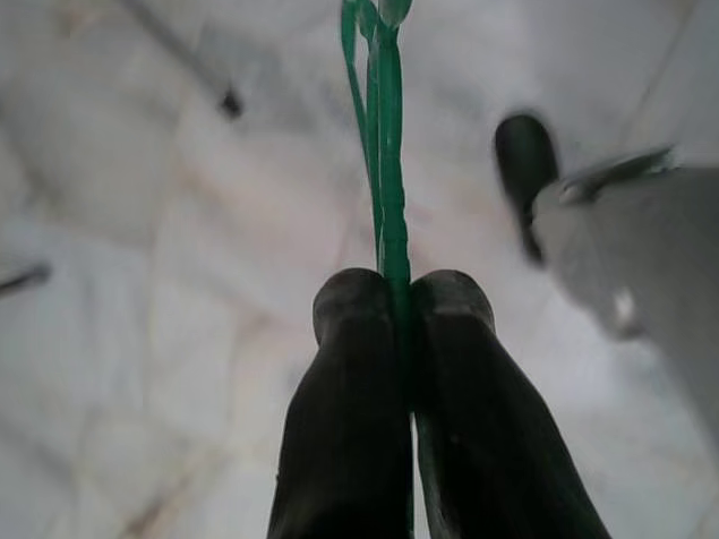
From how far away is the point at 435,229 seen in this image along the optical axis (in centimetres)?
59.0

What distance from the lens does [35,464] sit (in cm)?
84.9

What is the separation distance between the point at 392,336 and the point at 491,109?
536 mm

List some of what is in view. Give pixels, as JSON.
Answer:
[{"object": "thin green hanger", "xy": [383, 122]}]

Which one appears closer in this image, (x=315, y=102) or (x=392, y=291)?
(x=392, y=291)

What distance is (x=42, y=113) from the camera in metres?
0.757

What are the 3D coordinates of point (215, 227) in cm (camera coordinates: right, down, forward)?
(-19.9, -5.9, 64.6)

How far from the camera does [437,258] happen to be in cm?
59.7

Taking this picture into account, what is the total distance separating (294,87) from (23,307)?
0.623 m

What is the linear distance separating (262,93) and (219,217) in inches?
6.94

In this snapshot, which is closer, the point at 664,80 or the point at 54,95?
the point at 664,80

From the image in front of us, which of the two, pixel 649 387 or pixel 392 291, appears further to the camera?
pixel 649 387

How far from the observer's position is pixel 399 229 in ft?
0.304

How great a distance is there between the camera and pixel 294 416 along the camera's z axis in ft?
0.214

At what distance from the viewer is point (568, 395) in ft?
1.992

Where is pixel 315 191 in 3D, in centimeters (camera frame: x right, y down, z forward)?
(-5.7, -10.2, 60.7)

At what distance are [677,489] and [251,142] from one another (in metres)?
0.738

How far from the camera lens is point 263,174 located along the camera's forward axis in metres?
0.614
